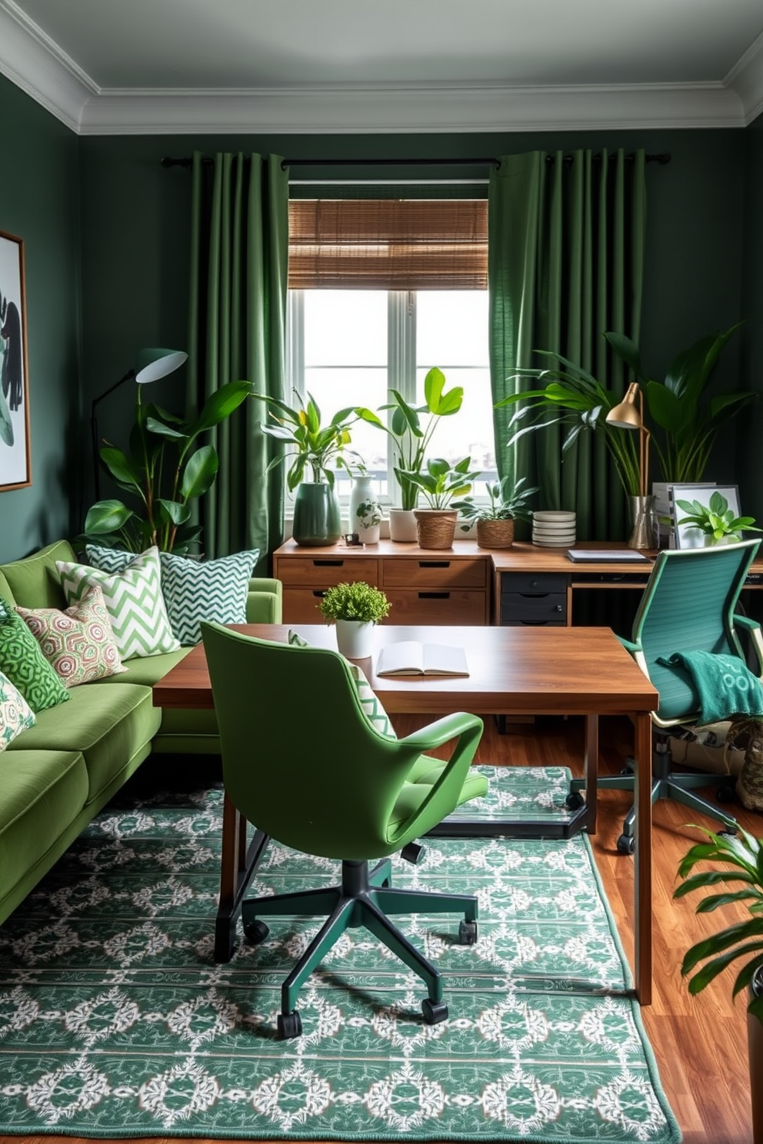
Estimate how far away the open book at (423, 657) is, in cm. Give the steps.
Endpoints: (378, 659), (466, 659)
Real size: about 22.4 cm
Size in pixels = 466 - 378 = 88 px
Focal length: about 1030 px
Distance from the camera = focal length * real size / size in pixels = 1030 * 22.4 / 88 = 262.2 cm
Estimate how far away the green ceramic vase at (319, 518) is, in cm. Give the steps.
Endpoints: (315, 482), (315, 547)
Real size: about 29.2 cm
Size in pixels = 547 - 482 = 65 px
Distance from the camera = focal length * real size / size in pixels = 1030 * 29.2 / 65 = 462.7 cm
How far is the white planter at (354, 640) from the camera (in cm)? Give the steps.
Endpoints: (354, 620), (354, 661)
Real size: about 10.8 cm
Size in pixels = 661 - 620 = 41 px
Distance from the camera = focal length * real size / size in pixels = 1030 * 10.8 / 41 = 271.3 cm
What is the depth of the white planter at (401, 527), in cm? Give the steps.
Endpoints: (403, 509), (403, 543)
Real size: about 15.7 cm
Size in pixels = 543 - 509 = 34 px
Distance from the camera = focal length * real size / size in pixels = 1030 * 15.7 / 34 = 475.6 cm
